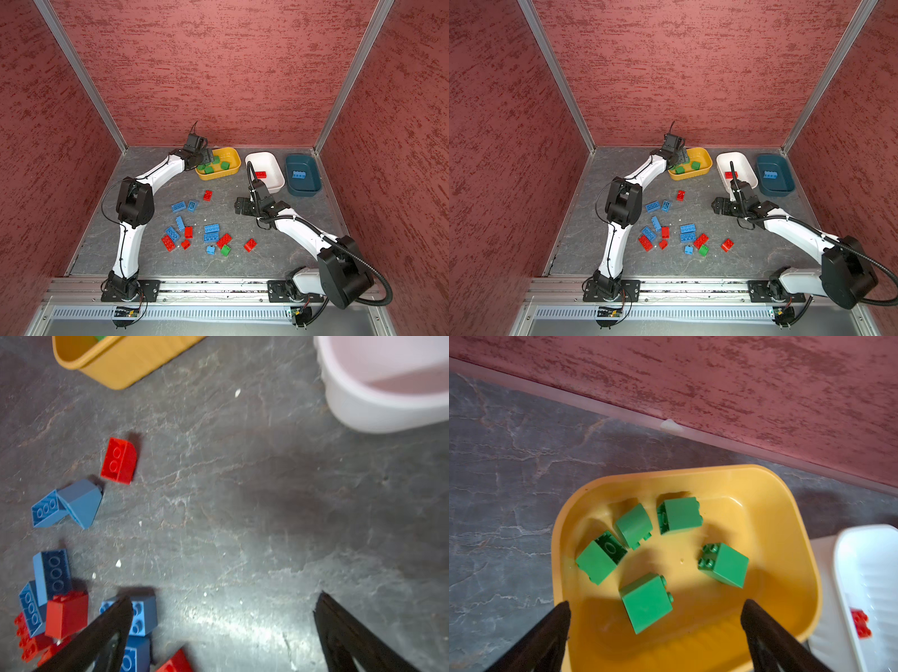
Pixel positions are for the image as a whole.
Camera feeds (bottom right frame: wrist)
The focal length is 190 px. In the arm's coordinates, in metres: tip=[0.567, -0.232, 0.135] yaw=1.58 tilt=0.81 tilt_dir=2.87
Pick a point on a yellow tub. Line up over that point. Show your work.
Yellow tub: pixel (777, 522)
Spot straight below the gripper: (628, 593)
Offset right in the image ~ 0.175 m
Offset up in the image ~ 0.067 m
Image right, in the arm's axes = (cos(yaw), sin(yaw)) = (cos(1.58), sin(1.58)) = (-0.009, 1.000)
Image up, in the arm's axes = (-sin(yaw), cos(yaw)) = (-1.000, -0.009)
Move = offset right * image right + offset up * image up = 0.175 * (-0.009, 1.000) + 0.067 * (-1.000, -0.009) = (-0.069, 0.174) m
Target = tip + move = (0.567, -0.232) + (-0.069, 0.174) = (0.498, -0.058) m
Length of the move = sqrt((-0.069)**2 + 0.174**2) = 0.187 m
Lined up before moving (within 0.02 m)? 0.187 >= 0.02, so no
